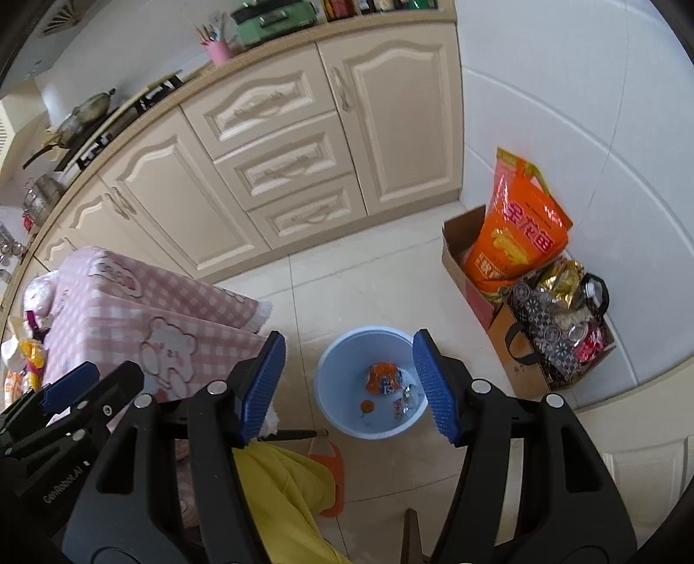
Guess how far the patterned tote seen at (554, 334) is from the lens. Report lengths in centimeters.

41.9cm or so.

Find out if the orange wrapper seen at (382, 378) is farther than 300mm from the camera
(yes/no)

yes

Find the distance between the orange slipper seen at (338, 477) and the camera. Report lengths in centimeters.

The orange slipper seen at (338, 477) sits about 56.4cm away.

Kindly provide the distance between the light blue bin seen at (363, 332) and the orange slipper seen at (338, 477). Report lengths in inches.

17.1in

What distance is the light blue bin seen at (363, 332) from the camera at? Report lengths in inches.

It's 22.7in away.

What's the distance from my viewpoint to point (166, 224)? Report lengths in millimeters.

About 816mm.

